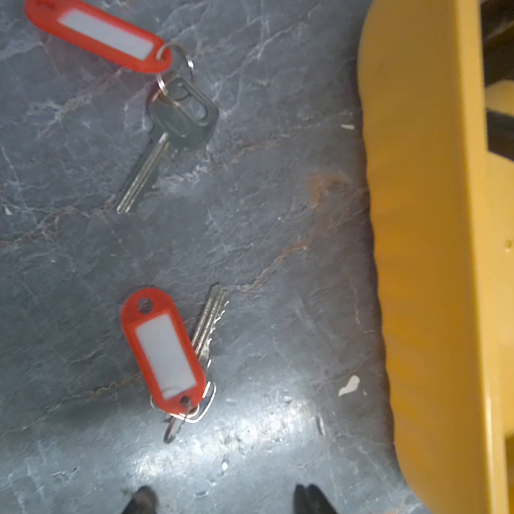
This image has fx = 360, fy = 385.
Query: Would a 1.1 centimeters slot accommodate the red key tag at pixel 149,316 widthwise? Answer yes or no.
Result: no
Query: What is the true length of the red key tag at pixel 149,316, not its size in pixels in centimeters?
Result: 4.9
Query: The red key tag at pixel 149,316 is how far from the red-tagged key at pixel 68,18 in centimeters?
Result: 9.9
